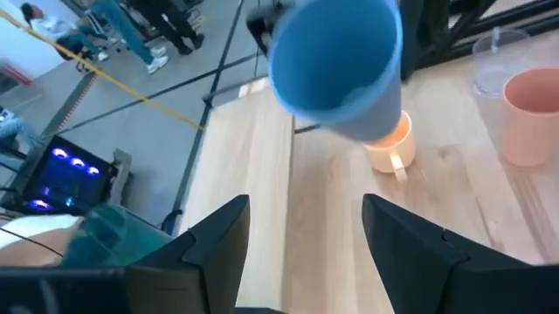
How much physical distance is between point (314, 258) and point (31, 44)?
19.474 ft

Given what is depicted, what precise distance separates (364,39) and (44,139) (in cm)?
274.0

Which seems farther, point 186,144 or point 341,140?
point 186,144

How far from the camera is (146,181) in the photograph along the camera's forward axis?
2.455 metres

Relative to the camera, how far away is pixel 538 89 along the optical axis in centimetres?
36.0

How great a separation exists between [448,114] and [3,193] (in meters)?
2.688

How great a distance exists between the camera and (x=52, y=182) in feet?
6.660

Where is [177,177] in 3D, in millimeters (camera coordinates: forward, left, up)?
(2275, 838, -144)

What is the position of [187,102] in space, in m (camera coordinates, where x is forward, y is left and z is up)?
(2.897, 0.969, 0.588)

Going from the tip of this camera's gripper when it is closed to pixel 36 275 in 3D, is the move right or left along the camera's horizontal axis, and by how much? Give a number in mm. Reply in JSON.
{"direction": "left", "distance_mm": 41}

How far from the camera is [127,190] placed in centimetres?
251.3

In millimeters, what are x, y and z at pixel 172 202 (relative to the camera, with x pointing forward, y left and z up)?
(2129, 824, -326)

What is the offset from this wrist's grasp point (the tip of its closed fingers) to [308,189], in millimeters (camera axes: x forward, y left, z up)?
(457, -44, -41)

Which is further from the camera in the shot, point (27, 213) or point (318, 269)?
point (27, 213)

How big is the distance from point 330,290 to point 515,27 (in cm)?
59.3

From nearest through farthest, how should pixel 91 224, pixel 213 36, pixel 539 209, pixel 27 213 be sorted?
pixel 91 224 < pixel 539 209 < pixel 27 213 < pixel 213 36

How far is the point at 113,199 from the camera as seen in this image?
2.313 m

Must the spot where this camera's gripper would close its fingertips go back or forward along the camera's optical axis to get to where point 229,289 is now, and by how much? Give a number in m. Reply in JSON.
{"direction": "back", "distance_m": 0.030}

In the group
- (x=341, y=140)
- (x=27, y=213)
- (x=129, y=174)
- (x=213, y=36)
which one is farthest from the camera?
(x=213, y=36)

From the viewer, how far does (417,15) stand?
186 millimetres

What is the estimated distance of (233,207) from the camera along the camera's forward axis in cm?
9.3

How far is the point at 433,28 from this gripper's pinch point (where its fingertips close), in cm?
18.9

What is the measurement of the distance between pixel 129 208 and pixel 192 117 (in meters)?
0.980

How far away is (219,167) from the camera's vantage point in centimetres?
49.8

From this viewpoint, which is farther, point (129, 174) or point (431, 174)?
point (129, 174)

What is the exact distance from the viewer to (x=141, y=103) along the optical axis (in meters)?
3.389

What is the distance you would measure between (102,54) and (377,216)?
5.559 m
